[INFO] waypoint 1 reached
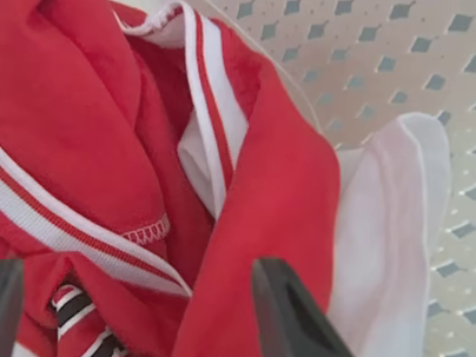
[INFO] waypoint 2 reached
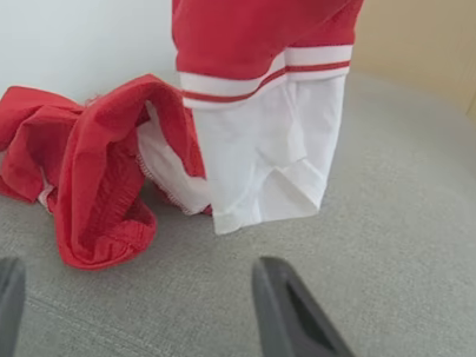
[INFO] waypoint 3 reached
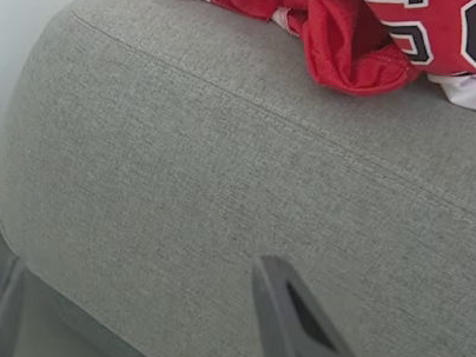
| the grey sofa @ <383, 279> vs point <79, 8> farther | point <79, 8> |
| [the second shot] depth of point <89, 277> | 38.3 cm |
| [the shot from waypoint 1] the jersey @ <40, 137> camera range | 15.6 cm |
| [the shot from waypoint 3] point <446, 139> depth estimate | 36.1 cm |
